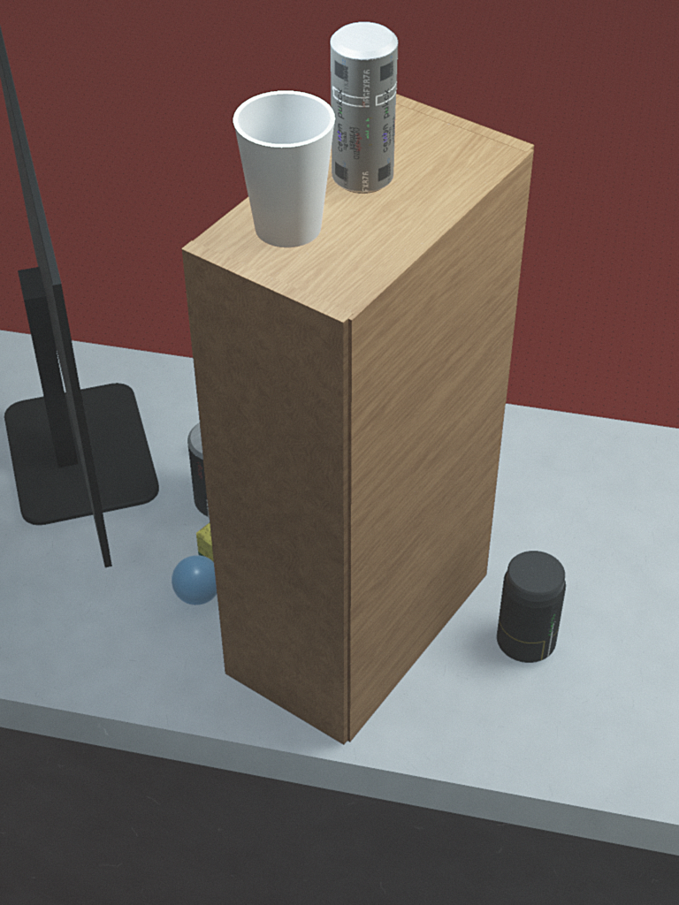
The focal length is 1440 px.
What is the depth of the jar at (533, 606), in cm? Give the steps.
True size ≈ 6.6 cm
Endpoints: (500, 602), (561, 610)
Apparent size = √((561 - 500)² + (610 - 602)²) = 62 px
Distance = focal length × true size / apparent size = 1440 × 6.6 / 62 = 153.3 cm
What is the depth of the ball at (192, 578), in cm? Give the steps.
True size ≈ 5.5 cm
Endpoints: (191, 556), (195, 605)
Apparent size = √((195 - 191)² + (605 - 556)²) = 49 px
Distance = focal length × true size / apparent size = 1440 × 5.5 / 49 = 161.6 cm
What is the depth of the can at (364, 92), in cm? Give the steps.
True size ≈ 13.9 cm
Endpoints: (364, 22), (364, 193)
Apparent size = 193 - 22 = 171 px
Distance = focal length × true size / apparent size = 1440 × 13.9 / 171 = 117.1 cm
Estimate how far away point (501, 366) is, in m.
1.425
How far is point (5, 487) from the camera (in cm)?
178.0
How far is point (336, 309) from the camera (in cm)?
111.0
